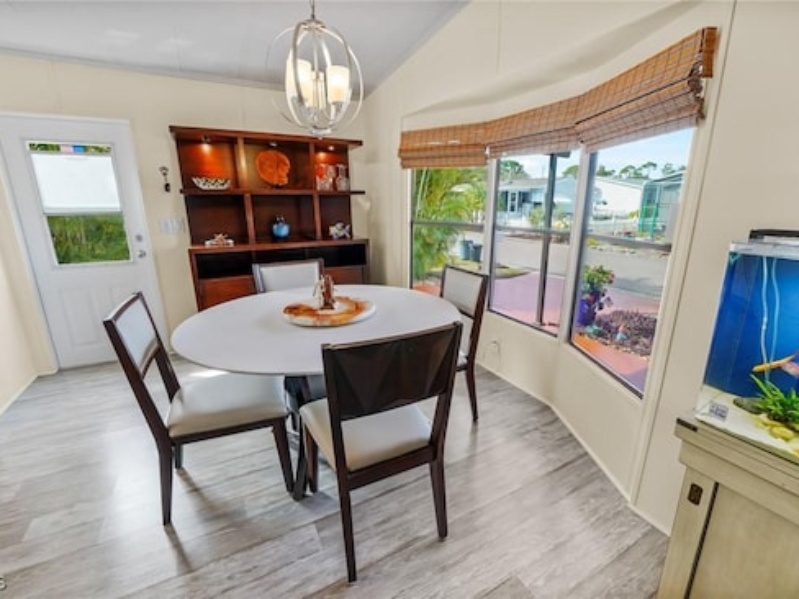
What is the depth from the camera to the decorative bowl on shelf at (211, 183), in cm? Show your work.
Edges: (191, 181), (231, 183)
Real size across the line of sight ≈ 34.8 cm
Apparent size = √((231 − 191)² + (183 − 181)²) = 40 px
Focal length ≈ 370 px
Depth = focal length × real size / apparent size = 370 × 34.8 / 40 = 321.9 cm
